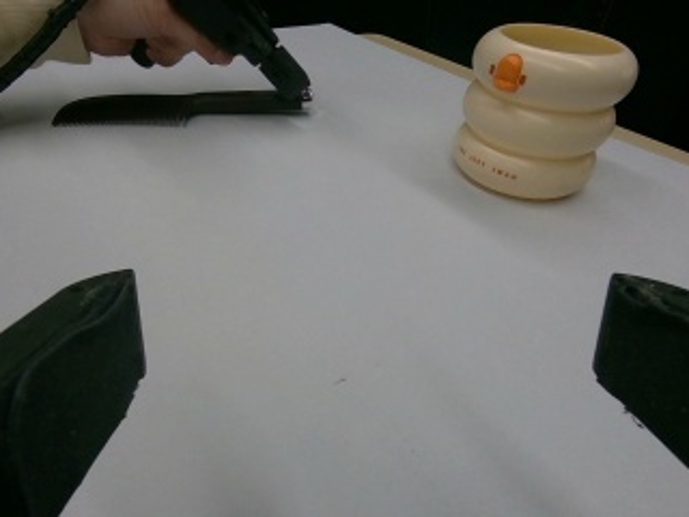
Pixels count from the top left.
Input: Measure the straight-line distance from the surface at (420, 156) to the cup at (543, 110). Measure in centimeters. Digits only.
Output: 10.9
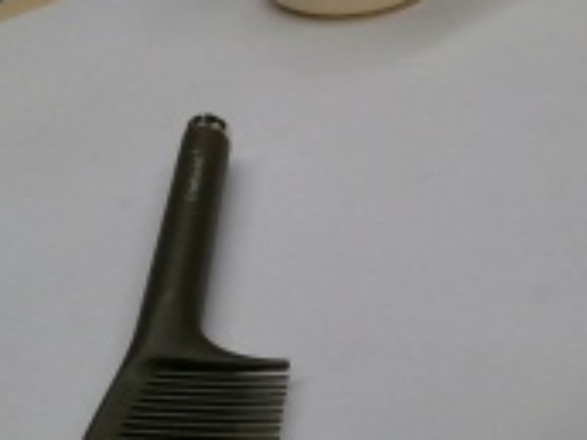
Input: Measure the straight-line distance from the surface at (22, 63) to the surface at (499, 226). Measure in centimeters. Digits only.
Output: 26.9
